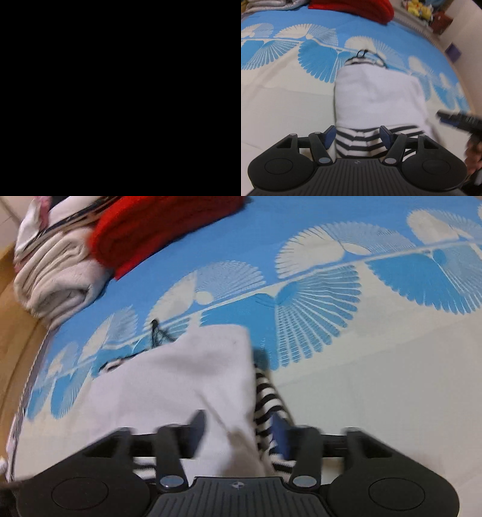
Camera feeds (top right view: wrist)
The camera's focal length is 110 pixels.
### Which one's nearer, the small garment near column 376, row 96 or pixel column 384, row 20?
The small garment near column 376, row 96.

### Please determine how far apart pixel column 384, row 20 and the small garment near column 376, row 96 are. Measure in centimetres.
67.9 centimetres.

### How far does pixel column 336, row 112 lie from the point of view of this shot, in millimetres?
206 millimetres.

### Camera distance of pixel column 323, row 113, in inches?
9.0 inches.

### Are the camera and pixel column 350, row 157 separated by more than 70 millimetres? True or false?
True.

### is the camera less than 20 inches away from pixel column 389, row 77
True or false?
True.

